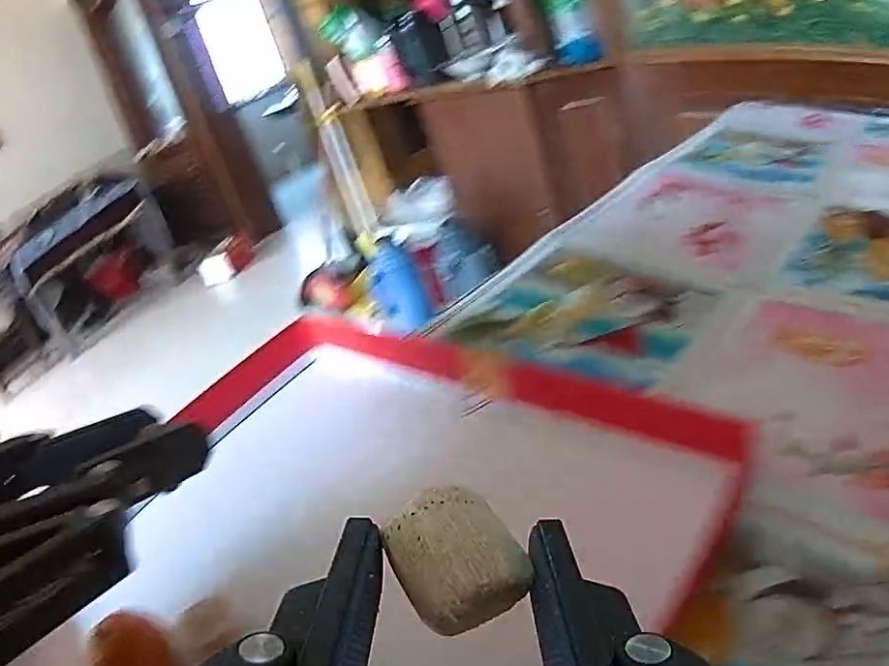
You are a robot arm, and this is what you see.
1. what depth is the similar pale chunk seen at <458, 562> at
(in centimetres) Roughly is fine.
Depth: 11 centimetres.
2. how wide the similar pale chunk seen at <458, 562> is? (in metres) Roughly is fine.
Looks like 0.02 metres.
